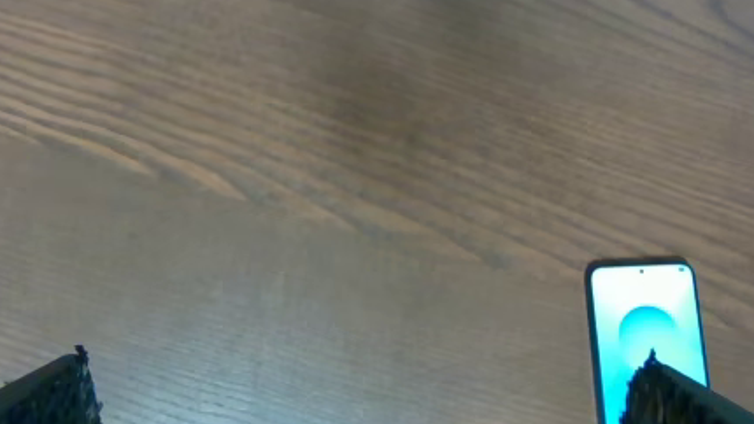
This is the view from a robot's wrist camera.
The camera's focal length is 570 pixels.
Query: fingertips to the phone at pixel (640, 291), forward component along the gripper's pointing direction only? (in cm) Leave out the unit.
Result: 24.2
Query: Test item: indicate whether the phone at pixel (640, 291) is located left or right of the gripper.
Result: right
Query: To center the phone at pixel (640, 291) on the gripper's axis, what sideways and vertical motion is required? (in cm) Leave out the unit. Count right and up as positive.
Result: (18.3, -15.3)
